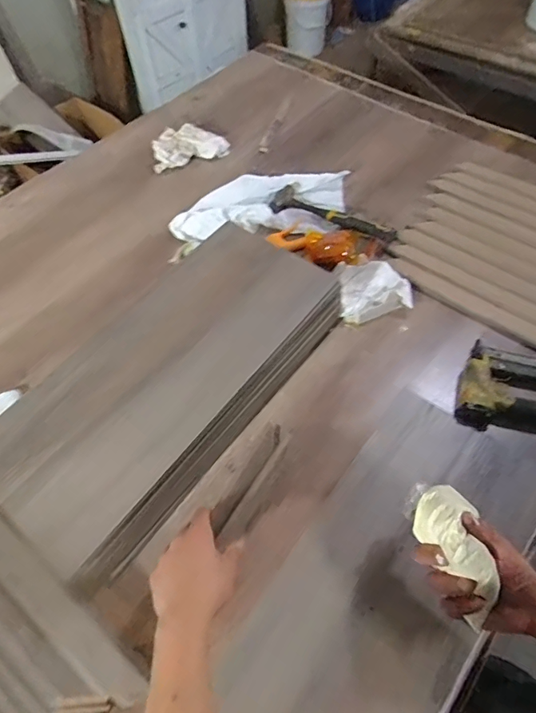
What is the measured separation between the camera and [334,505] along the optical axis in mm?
658

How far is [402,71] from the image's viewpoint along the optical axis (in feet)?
6.072

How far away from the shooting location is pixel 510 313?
767 mm

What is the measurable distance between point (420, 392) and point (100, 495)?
511 mm

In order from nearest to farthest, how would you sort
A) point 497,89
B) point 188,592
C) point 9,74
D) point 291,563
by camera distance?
point 188,592
point 291,563
point 497,89
point 9,74

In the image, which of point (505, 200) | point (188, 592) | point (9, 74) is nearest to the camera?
point (188, 592)

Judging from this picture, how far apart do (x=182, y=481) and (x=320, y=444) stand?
21.6 centimetres

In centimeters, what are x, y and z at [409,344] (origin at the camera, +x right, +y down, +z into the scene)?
(24.9, -2.1, 78.0)

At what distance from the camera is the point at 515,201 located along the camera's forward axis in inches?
35.36

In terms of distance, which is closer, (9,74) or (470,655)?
(470,655)

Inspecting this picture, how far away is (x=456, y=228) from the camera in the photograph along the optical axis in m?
0.901

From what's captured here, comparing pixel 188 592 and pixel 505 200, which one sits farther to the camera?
pixel 505 200

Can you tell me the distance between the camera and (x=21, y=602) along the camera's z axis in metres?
0.562

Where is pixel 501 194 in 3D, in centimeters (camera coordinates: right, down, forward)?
(49.5, -34.4, 92.9)

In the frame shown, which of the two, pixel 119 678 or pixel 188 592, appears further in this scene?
pixel 119 678

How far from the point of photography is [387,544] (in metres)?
0.598

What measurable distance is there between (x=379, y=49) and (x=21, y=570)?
2232 millimetres

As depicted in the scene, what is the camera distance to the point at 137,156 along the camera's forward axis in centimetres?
110.3

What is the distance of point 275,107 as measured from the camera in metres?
1.098

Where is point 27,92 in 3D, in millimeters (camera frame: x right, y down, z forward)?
(-1048, -1153, 1909)

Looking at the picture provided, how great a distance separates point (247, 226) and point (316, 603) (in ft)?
2.312

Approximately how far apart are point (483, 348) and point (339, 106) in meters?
0.854

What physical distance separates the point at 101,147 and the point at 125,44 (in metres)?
1.092
